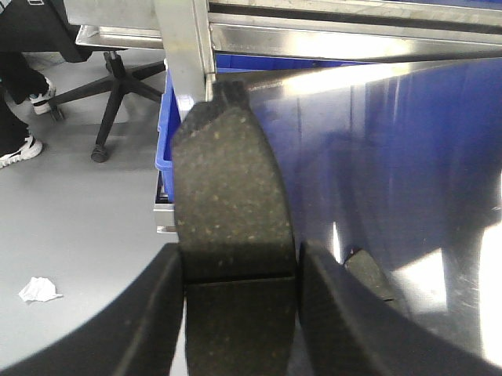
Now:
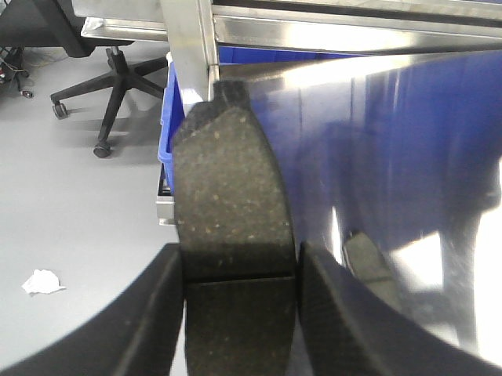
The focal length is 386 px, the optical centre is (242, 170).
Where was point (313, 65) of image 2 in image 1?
[312, 73]
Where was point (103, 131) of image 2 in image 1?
[100, 135]
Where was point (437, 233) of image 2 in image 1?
[440, 251]
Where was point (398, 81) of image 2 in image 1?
[398, 89]
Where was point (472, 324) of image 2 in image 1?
[477, 347]
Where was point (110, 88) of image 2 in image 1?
[108, 93]
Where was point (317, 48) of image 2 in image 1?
[315, 56]
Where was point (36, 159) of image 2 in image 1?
[33, 164]
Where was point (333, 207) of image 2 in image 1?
[334, 223]
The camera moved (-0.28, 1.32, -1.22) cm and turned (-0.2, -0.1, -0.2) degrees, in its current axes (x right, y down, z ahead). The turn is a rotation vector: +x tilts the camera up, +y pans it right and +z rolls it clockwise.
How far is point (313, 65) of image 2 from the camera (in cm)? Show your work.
In image 1: (312, 73)
Lens distortion: small
Without the rotation = (312, 73) rotated by (0.2, 0.1, 0.2) degrees = (313, 72)
Disparity in y = 72 - 65 = 7 px, too small to triangulate
Depth by eye ≈ 55.8 cm
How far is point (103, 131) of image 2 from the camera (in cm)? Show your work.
In image 1: (100, 135)
Lens distortion: small
Without the rotation = (100, 135) rotated by (0.2, 0.1, 0.2) degrees = (101, 133)
Disparity in x = 101 - 103 = -2 px, too small to triangulate
Depth by eye ≈ 149.4 cm
